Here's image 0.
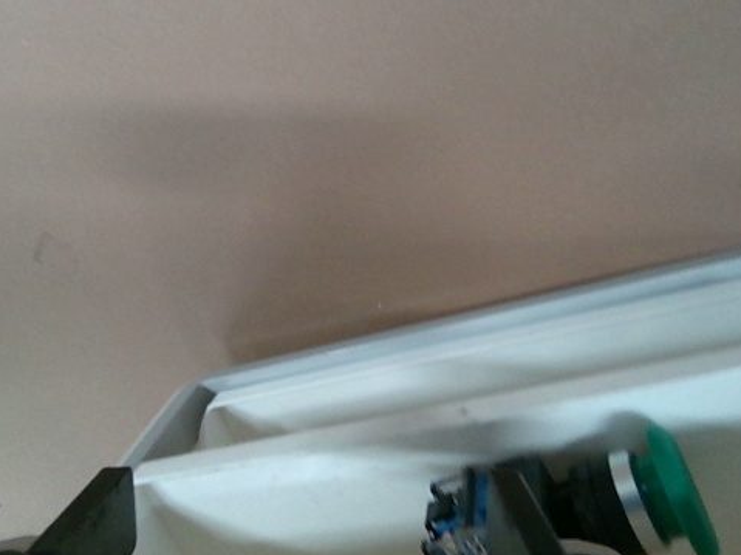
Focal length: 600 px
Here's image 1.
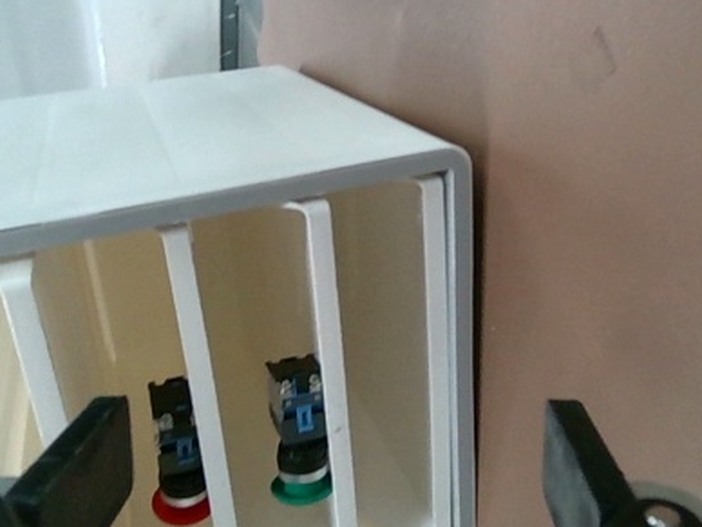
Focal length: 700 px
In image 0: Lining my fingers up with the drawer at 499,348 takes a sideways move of 3 inches to the right.
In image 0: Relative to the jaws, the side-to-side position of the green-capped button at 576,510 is 3 inches to the right.
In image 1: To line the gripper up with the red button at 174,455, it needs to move 4 inches to the left.
